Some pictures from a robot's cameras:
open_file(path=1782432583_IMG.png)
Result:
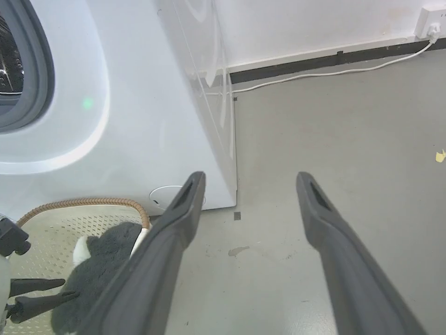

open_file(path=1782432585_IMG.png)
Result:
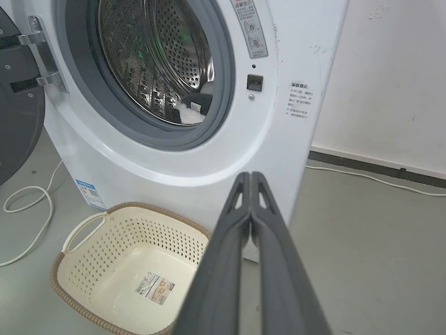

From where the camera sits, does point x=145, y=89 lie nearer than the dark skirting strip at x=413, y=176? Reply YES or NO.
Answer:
YES
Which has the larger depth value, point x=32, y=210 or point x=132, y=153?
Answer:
point x=32, y=210
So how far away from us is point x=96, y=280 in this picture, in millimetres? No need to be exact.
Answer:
567 millimeters
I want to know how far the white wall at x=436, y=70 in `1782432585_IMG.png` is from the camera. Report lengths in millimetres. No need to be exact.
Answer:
616 millimeters
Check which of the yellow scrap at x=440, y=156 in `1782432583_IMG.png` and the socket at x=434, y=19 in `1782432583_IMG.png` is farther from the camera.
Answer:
the socket
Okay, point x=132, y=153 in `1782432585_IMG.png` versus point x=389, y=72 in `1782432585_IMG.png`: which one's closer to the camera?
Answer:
point x=132, y=153 in `1782432585_IMG.png`
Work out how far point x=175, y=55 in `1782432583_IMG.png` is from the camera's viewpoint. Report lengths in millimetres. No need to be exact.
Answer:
276 millimeters
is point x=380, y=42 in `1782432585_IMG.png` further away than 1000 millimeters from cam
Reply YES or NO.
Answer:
NO
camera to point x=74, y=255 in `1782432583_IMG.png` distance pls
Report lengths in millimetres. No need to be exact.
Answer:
464 millimeters
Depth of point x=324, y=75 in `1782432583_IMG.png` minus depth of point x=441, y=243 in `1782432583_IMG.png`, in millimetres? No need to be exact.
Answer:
367 millimeters
